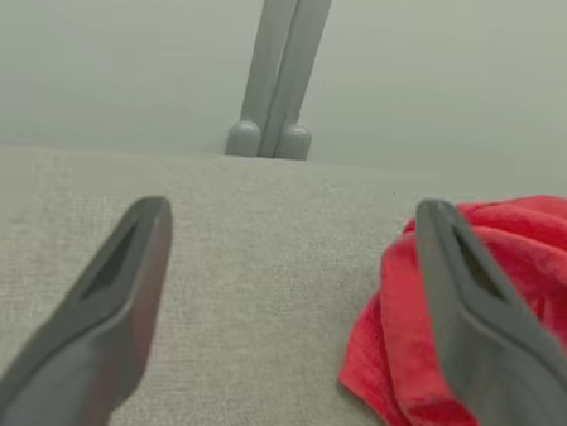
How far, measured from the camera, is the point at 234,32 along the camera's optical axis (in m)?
0.682

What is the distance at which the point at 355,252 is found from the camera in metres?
0.379

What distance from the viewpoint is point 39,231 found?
1.097 feet

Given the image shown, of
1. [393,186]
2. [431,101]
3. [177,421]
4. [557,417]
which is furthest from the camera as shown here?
[431,101]

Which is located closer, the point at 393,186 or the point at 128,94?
the point at 393,186

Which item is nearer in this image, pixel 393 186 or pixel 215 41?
pixel 393 186

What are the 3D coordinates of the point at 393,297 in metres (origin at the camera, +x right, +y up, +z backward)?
(0.050, -0.038, -0.282)

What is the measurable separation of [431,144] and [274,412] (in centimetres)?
63.2

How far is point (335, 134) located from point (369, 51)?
119mm

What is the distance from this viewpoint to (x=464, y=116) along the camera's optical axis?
824 mm

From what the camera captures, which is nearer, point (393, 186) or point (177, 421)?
point (177, 421)

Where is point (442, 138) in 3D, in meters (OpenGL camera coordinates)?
(0.217, 0.103, -0.839)

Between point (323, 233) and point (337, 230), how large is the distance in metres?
0.011

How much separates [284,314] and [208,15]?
0.440 m

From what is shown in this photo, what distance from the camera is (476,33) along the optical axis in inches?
29.45

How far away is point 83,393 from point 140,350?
0.054 ft

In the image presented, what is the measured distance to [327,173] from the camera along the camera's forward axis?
0.463 m

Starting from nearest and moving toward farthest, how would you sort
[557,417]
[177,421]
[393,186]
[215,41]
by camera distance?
1. [557,417]
2. [177,421]
3. [393,186]
4. [215,41]

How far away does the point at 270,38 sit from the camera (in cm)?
69.8

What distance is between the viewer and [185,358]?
0.287m

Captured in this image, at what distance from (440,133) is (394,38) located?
0.164 meters

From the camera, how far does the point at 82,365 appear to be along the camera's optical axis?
75 millimetres

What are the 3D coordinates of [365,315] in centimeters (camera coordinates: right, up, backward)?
(4.0, -4.9, -30.2)
